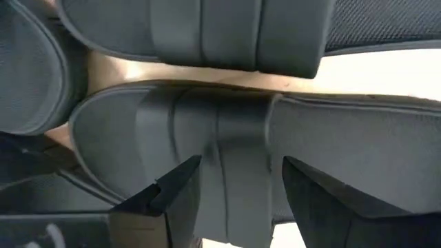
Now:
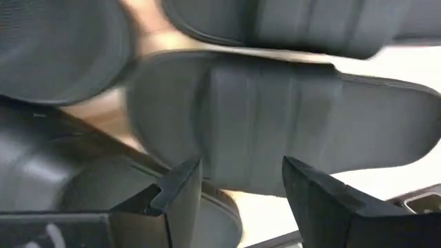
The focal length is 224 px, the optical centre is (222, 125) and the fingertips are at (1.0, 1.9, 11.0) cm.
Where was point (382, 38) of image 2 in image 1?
[317, 53]
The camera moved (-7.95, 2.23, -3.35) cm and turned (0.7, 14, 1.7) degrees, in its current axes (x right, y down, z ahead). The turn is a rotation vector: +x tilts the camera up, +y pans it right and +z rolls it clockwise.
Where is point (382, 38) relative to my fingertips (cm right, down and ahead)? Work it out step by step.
Same point in image 1: (317, 53)
Lens distortion: small
With the camera's turn undone = (317, 53) rotated by (-0.7, -14, -1.7) degrees = (255, 59)
Parallax in x = 255 - 382 = -127 px
Pixels from centre = 255 - 222 = 33 px
Depth = (focal length × move right - pixels from centre × move ahead) / parallax = (224 × (-7.95) - 33 × (-3.35)) / (-127) = (-1780.8 - (-110.55)) / (-127) = -1670.25 / (-127) = 13.2 cm
Right of the camera ≈ 9.6 cm
Down from the camera ≈ -5.2 cm
Offset = (right, down, depth) - fingertips = (9.6, -5.2, 13.2) - (1.0, 1.9, 11.0) = (8.6, -7.1, 2.2) cm
Would the fingertips close on that exact spot? no
